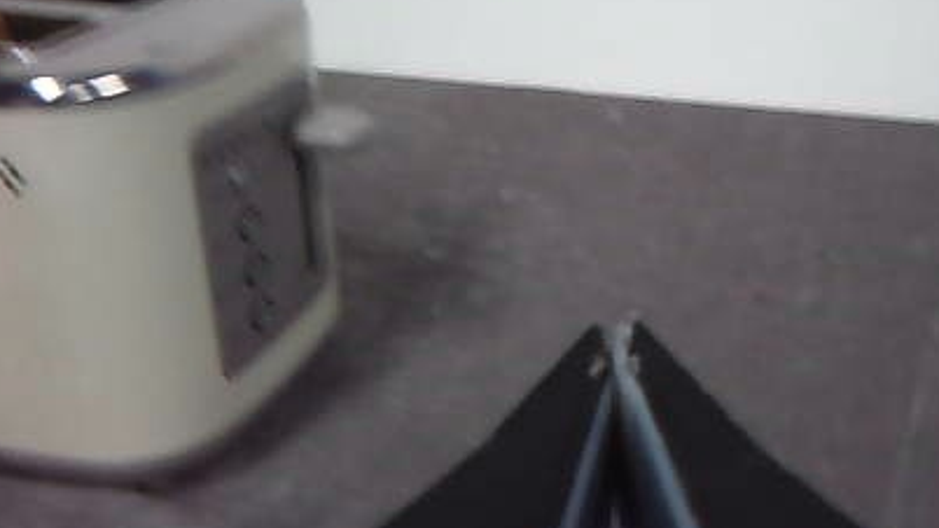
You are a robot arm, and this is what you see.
If I wanted my jaws lined up with the toaster, how far would I slide sideways? Use a full sentence. -> The off-center distance of the toaster from the gripper centerline is 7.2 inches to the left.
Forward distance along the approach axis, fingertips to the toaster? Use a full sentence. -> Along where the gripper points, the separation between its tips and the toaster is 9.0 inches.
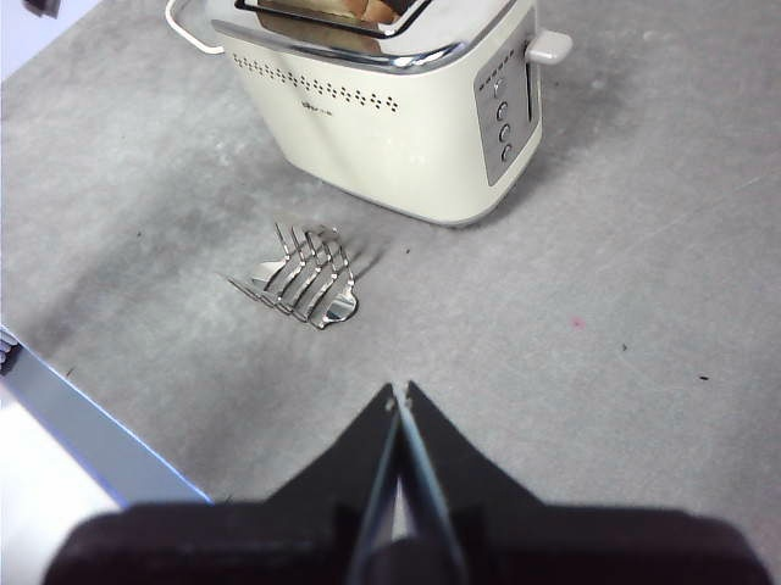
If I wanted my jaws lined up with the toaster, how far would I slide sideways? Use a full sentence. -> The off-center distance of the toaster from the gripper centerline is 0.3 inches to the right.
Forward distance along the approach axis, fingertips to the toaster? Use a full sentence. -> Along where the gripper points, the separation between its tips and the toaster is 11.0 inches.
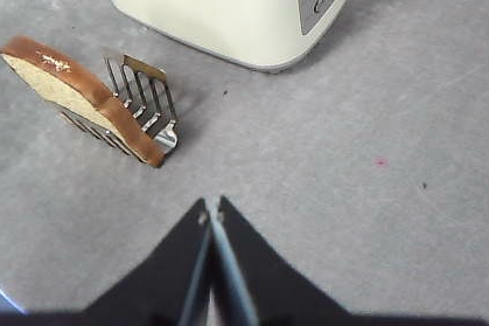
If I wanted my jaws lined up with the bread, how far would I slide sideways? Use a full sentence. -> The off-center distance of the bread from the gripper centerline is 4.1 inches to the left.
Forward distance along the approach axis, fingertips to the bread? Use a full sentence. -> Along where the gripper points, the separation between its tips and the bread is 8.8 inches.
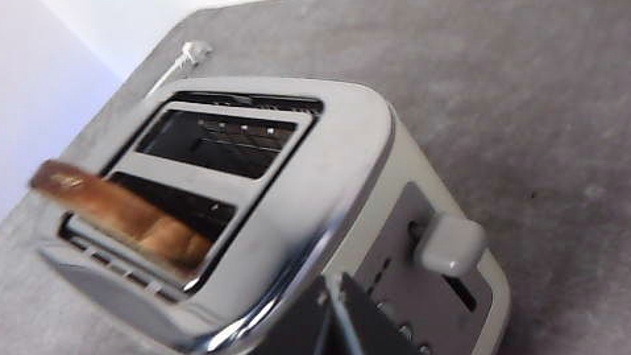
If I wanted my jaws lined up with the toaster, how far would I slide sideways? Use a full sentence. -> The off-center distance of the toaster from the gripper centerline is 0.5 inches to the left.
Forward distance along the approach axis, fingertips to the toaster? Use a full sentence. -> Along where the gripper points, the separation between its tips and the toaster is 5.2 inches.
